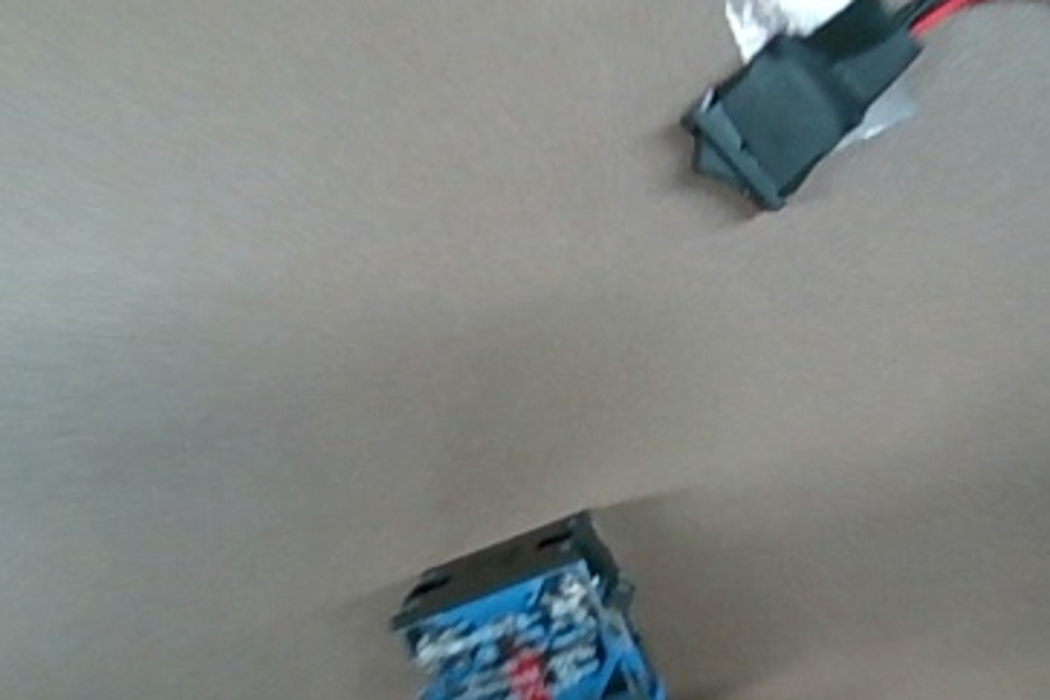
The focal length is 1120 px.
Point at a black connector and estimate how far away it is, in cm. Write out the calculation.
Location: (785, 111)
Edge pixels: (716, 178), (886, 8)
Apparent size = √((886 − 716)² + (178 − 8)²) = 240 px
True size ≈ 3.8 cm
Distance from the camera = focal length × true size / apparent size = 1120 × 3.8 / 240 = 17.7 cm
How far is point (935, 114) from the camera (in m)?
0.188
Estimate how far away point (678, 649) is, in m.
0.208
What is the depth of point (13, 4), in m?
0.185
